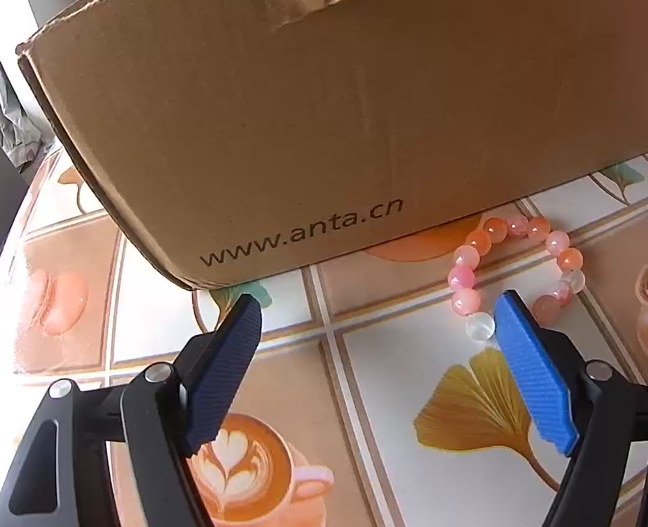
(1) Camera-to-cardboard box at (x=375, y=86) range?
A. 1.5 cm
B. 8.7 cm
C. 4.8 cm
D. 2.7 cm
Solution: B
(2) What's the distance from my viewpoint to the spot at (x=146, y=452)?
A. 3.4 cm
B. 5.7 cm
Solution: B
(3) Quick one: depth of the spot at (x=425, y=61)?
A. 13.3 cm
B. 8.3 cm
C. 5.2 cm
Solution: B
